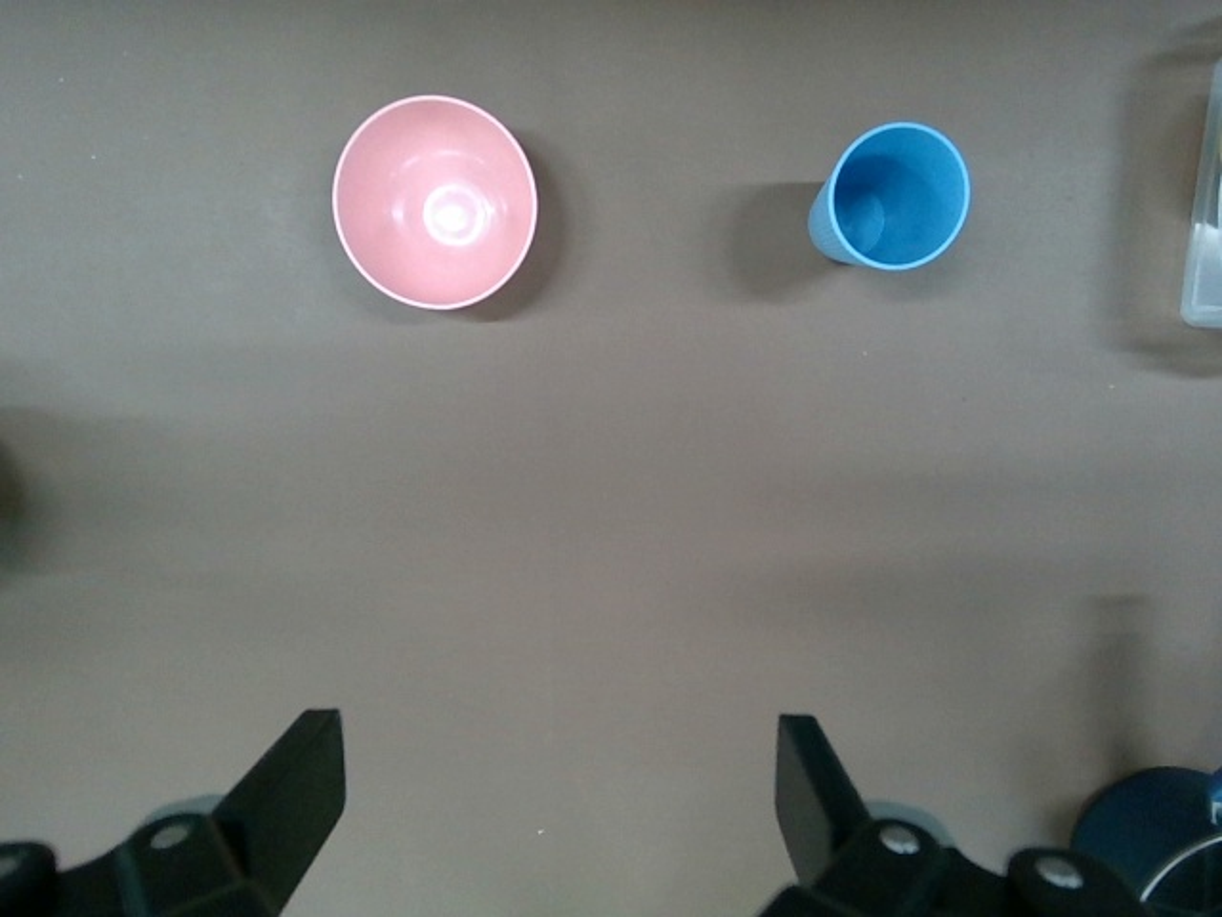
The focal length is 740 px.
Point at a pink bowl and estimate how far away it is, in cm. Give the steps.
Position in the image: (434, 201)
Edges: (359, 127), (509, 277)
Apparent size = √((509 − 359)² + (277 − 127)²) = 212 px
True size ≈ 13.5 cm
Distance from the camera = focal length × true size ÷ apparent size = 740 × 13.5 ÷ 212 = 47.1 cm
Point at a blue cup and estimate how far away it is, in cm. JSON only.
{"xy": [888, 211], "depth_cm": 51.8}
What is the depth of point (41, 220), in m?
0.541
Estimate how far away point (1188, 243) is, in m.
0.529
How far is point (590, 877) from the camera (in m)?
0.630
